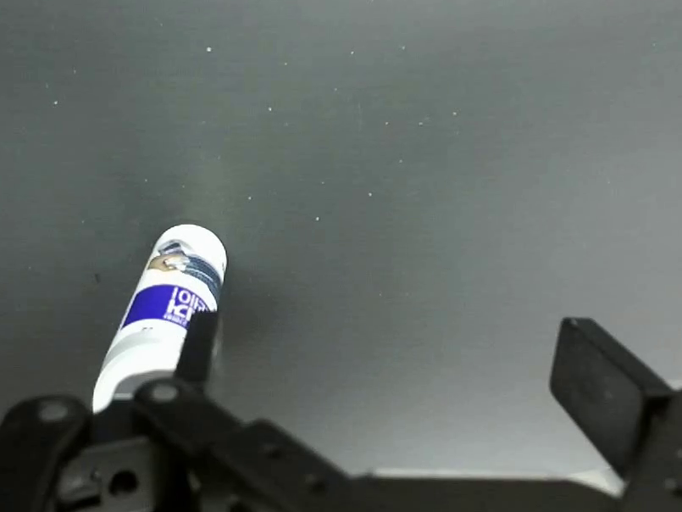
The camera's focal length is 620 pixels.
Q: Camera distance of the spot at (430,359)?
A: 57.9 centimetres
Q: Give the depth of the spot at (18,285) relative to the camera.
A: 51.3 centimetres
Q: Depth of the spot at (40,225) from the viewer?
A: 49.0 centimetres
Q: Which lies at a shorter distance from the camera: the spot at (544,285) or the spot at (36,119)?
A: the spot at (36,119)
